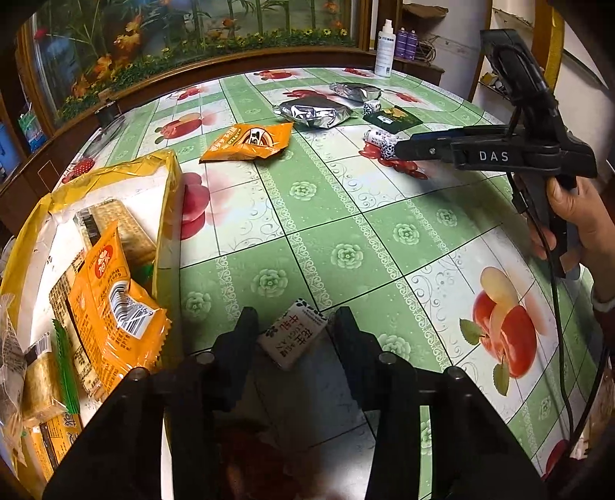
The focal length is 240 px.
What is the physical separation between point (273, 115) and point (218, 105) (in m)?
0.116

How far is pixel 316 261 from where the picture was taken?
14.8 centimetres

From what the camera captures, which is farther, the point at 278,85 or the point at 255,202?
the point at 278,85

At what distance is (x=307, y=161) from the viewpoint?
209 millimetres

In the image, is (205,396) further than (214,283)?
No

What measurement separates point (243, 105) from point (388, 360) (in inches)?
14.58

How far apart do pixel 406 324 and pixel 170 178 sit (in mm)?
179

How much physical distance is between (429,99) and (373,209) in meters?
0.430

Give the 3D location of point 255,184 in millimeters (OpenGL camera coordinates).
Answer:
(-33, 56, -192)

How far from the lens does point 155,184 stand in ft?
0.604

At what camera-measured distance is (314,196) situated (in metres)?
0.182

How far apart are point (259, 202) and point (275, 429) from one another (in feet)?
0.503

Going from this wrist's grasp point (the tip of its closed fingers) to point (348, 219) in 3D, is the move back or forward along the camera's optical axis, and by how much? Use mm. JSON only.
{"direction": "forward", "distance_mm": 38}

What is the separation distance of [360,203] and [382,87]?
1.291ft

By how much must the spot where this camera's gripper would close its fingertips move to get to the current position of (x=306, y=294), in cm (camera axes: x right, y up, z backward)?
(0.7, 1.0, -0.5)

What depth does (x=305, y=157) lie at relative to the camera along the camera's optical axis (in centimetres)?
21.4

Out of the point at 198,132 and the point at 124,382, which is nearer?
the point at 124,382

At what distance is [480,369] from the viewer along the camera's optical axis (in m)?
0.100

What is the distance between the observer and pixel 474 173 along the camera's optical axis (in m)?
0.214

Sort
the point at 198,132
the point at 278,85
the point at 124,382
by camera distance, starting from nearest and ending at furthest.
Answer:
the point at 124,382
the point at 198,132
the point at 278,85

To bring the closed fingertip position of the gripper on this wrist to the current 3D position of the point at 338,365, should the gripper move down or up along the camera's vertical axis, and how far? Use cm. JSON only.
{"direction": "down", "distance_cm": 2.4}

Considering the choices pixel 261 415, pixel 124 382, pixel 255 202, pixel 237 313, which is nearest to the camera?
pixel 124 382

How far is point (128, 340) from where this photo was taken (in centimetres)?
7.4

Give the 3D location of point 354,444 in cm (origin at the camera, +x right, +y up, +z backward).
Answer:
(2.9, -9.5, -8.6)

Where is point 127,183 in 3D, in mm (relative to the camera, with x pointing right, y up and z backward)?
(-156, 64, -173)

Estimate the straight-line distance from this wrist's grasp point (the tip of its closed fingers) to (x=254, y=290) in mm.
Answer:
28

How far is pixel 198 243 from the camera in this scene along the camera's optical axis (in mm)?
158
